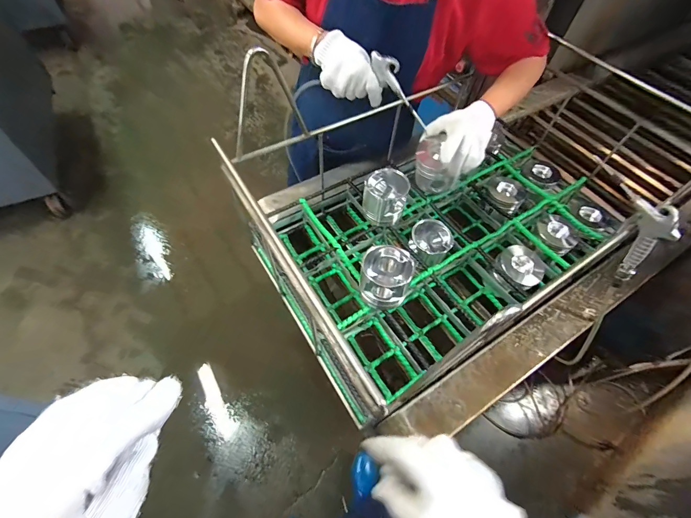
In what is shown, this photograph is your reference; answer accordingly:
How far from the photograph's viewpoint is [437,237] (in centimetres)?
76.8

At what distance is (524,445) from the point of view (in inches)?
48.46

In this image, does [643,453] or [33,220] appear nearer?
[643,453]

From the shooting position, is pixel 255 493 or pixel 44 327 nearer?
pixel 255 493

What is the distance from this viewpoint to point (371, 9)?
621 mm

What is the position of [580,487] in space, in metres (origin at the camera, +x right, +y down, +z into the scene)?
(0.898, 0.876, 1.233)

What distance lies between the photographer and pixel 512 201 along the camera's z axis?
81.4 cm

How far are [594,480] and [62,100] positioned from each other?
3.431 m

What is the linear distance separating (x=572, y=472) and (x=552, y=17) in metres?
1.694

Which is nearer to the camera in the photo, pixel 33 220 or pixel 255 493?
pixel 255 493

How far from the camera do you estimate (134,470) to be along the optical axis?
0.726 ft

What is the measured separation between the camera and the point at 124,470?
219 mm

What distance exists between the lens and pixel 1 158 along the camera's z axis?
1447mm

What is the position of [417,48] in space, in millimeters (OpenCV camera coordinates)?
(150, -438, 671)

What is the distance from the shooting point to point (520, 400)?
1349mm

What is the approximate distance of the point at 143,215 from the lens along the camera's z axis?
1.794 m

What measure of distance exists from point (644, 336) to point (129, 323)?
2108 millimetres

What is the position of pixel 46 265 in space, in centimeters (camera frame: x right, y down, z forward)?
(-148.8, 3.0, 160.4)

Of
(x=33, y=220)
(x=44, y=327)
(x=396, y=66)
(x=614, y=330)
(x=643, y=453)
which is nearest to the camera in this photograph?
(x=396, y=66)

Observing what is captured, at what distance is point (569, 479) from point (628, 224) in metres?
1.255

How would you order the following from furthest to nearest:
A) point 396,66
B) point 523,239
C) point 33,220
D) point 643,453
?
point 33,220 → point 643,453 → point 523,239 → point 396,66

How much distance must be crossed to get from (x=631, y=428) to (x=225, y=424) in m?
1.552

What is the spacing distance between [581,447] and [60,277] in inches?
97.46
